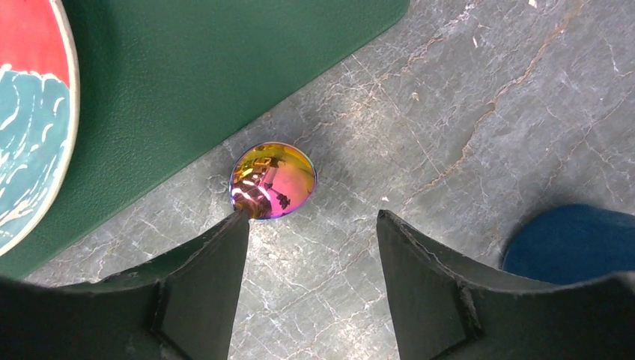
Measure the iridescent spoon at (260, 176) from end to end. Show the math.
Actual size: about 3.8 cm
Opposite edges: (236, 164), (306, 199)
Size in the image = sqrt((306 - 236)^2 + (199 - 164)^2) = 78 px
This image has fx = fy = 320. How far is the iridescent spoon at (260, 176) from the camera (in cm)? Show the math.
Depth = focal length * actual size / size in the image = 320 * 3.8 / 78 = 15.6 cm
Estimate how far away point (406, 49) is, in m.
0.16
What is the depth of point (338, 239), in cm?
19.0
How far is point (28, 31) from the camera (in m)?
0.13
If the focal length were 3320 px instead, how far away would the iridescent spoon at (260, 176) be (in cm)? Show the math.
Depth = focal length * actual size / size in the image = 3320 * 3.8 / 78 = 161.7 cm
